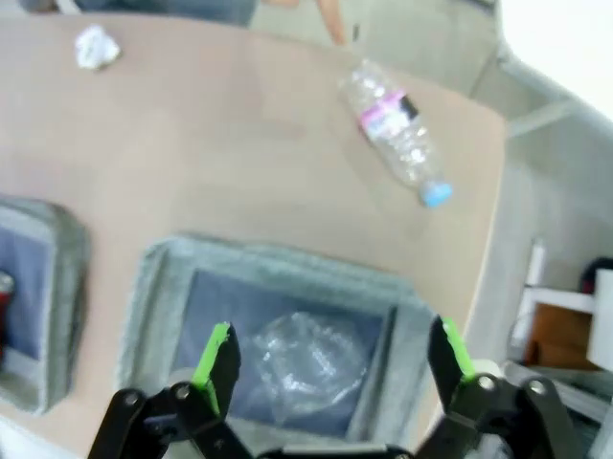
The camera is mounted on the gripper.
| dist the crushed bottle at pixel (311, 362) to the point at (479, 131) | 33.7 centimeters |
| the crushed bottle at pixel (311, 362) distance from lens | 34.0 centimeters |
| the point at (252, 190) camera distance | 36.4 centimeters |
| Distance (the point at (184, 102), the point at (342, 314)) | 28.8 centimeters |
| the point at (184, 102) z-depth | 35.8 centimeters |
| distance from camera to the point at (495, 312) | 130.8 centimeters |
